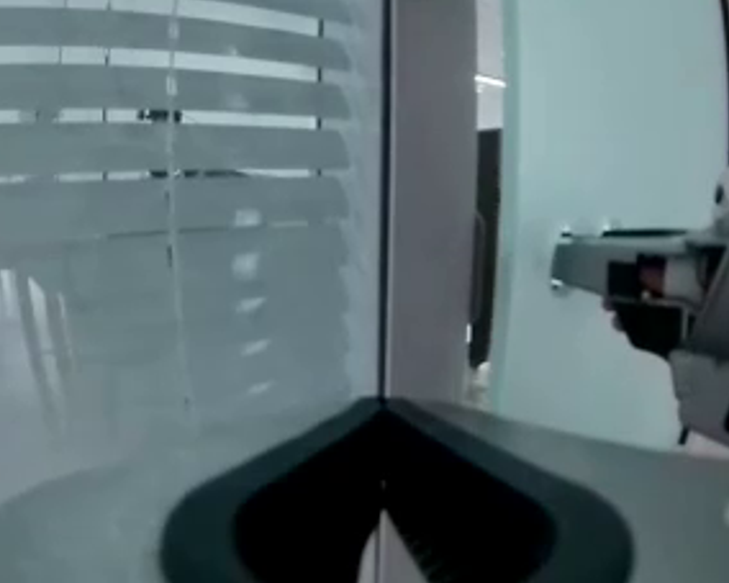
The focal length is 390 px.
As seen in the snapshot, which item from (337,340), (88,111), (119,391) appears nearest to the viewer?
(88,111)

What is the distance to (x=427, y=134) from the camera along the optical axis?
0.500 ft

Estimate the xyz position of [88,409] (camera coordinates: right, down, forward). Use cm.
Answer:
(-10.1, 4.8, 12.7)

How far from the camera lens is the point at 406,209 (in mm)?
158

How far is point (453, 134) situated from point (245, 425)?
156 mm

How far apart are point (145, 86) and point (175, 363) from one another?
10.0 centimetres

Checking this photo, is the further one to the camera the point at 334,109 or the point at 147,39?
the point at 334,109

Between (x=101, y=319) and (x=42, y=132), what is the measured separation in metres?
0.066

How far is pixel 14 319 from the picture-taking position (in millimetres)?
106

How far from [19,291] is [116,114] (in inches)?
2.68

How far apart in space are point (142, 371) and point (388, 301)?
101 millimetres

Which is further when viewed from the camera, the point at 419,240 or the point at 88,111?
the point at 419,240

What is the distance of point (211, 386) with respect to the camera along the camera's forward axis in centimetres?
15.0

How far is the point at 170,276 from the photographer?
0.129 m

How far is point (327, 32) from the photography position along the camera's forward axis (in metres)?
0.128

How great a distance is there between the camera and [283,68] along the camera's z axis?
12.5cm

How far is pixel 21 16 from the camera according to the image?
77 mm

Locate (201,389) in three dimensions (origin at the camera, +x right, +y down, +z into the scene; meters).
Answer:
(-0.063, 0.040, 0.147)

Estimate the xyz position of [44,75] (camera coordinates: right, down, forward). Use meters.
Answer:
(-0.102, -0.063, 0.088)

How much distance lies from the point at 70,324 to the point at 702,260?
0.265 metres

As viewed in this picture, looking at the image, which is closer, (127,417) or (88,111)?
(88,111)

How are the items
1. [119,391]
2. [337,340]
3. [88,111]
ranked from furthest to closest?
[337,340] → [119,391] → [88,111]

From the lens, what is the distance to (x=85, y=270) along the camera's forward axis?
4.48 inches
